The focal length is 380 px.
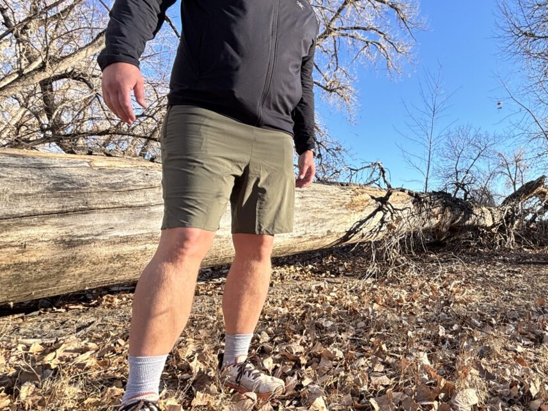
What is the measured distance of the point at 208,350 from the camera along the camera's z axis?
218 centimetres

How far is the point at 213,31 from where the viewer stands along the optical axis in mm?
1505

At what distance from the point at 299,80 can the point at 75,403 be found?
1.75 meters

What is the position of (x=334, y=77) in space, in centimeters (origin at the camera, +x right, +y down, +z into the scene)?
(187, -396, 1154)

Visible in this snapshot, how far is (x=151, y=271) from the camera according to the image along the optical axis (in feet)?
4.54

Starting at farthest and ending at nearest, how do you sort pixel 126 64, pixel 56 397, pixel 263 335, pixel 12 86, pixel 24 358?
pixel 12 86 > pixel 263 335 > pixel 24 358 > pixel 56 397 > pixel 126 64

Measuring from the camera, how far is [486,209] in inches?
263

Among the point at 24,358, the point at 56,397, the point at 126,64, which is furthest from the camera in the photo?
the point at 24,358

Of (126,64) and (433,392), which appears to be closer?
(126,64)

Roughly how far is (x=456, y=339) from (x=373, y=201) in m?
2.58

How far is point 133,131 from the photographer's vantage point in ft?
21.1

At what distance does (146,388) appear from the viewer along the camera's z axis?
4.49ft

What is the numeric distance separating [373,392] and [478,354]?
0.93 metres

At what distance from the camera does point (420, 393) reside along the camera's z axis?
1828 mm

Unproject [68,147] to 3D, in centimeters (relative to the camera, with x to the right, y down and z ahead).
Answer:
(-305, -86, 559)

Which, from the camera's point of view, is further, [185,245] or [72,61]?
[72,61]

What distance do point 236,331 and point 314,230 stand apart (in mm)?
2670

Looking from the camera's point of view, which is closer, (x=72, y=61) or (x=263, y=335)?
(x=263, y=335)

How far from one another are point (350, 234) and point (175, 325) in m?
3.62

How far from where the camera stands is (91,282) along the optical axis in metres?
2.95

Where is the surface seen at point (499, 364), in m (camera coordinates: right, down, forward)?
(1.32, 0.93, 2.20)

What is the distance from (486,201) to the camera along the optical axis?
22.8 ft

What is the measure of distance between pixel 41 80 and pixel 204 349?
501 centimetres
